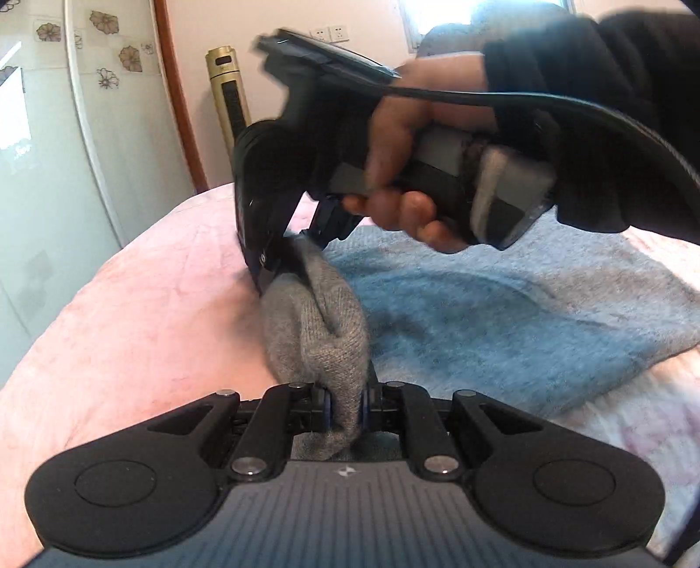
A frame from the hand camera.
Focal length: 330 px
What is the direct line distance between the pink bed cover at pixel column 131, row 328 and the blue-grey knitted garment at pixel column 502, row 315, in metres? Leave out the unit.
0.326
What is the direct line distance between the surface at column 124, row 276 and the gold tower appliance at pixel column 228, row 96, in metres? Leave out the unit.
0.977
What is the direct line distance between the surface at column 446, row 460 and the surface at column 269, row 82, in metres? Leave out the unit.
1.506
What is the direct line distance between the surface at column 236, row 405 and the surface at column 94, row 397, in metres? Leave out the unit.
0.210
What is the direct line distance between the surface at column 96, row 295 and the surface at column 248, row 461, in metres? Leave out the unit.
0.433
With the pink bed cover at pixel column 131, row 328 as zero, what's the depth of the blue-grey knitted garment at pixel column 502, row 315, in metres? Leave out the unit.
-0.082
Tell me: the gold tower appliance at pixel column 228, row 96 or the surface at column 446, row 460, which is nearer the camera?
surface at column 446, row 460
